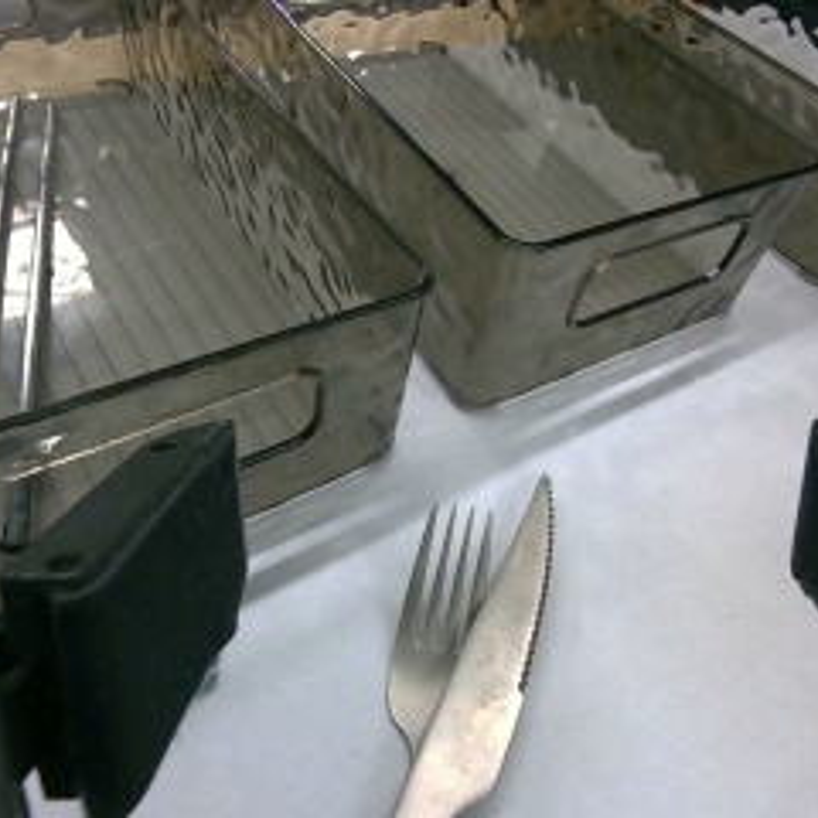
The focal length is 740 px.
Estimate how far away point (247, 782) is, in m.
0.179
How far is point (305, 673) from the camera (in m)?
0.199
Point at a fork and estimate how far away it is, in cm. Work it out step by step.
Position in the image: (441, 601)
Edges: (401, 620), (460, 638)
Size in the image = √((460 − 401)² + (638 − 620)²) = 62 px
Real size ≈ 1.8 cm
Depth = focal length × real size ÷ size in the image = 740 × 1.8 ÷ 62 = 21.5 cm
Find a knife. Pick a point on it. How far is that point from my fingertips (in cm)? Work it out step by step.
Where the fingertips would meet: at (526, 458), depth ≈ 11.4 cm
Knife: at (472, 731), depth ≈ 18.6 cm
Forward = object depth − fingertip depth = 18.6 − 11.4 = 7.2 cm
Right of the fingertips ≈ -0.7 cm
Down from the fingertips ≈ 7.4 cm
Distance = √(forward² + right² + down²) = √(7.2² + (-0.7)² + 7.4²) = 10.3 cm
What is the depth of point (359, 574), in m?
0.220
